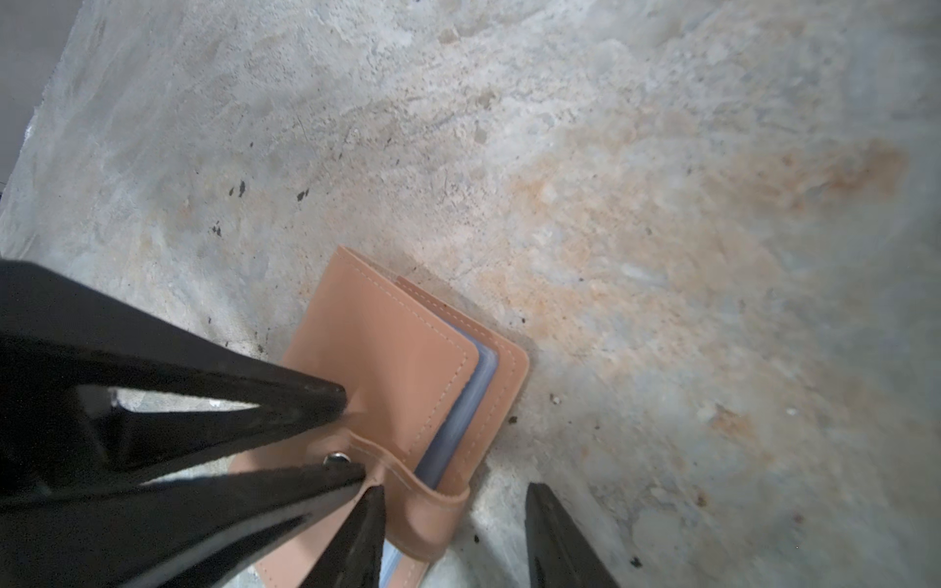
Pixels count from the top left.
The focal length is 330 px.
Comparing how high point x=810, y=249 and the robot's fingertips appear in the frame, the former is higher.
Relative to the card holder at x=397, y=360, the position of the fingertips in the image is lower.
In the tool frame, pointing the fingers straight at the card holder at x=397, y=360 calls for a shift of 1.7 cm to the left and 2.9 cm up.
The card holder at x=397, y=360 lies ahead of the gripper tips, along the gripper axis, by 2.6 cm.
